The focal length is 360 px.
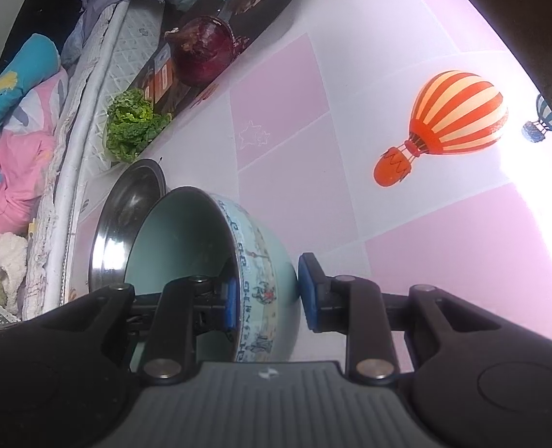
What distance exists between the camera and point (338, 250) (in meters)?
0.21

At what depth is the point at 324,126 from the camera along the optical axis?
0.803ft

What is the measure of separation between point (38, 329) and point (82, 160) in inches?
34.17

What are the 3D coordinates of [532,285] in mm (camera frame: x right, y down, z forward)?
(118, 32, 135)

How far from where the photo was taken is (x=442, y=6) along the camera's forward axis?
0.725ft

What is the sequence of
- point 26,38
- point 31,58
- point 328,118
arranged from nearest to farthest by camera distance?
point 328,118 < point 31,58 < point 26,38

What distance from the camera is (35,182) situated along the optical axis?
2.623 ft

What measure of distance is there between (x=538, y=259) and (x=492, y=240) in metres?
0.03

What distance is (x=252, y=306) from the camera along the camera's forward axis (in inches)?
4.18

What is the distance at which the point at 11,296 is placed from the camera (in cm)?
65.1

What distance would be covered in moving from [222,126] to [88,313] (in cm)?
28.0

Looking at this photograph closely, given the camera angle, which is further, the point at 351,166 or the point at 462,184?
the point at 351,166

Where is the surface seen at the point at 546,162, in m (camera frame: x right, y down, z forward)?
(0.146, -0.028, 0.153)

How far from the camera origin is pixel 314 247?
226 millimetres

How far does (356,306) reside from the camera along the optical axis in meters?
0.08

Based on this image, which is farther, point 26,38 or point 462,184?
point 26,38

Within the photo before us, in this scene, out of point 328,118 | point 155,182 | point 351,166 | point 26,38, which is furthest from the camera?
point 26,38

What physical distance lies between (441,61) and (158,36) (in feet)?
4.40

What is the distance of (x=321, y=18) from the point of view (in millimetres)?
279

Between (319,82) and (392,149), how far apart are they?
9.4cm

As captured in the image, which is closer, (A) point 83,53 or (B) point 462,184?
(B) point 462,184

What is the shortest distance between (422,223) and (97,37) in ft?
3.96

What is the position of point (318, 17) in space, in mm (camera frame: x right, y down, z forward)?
(39, -181, 282)
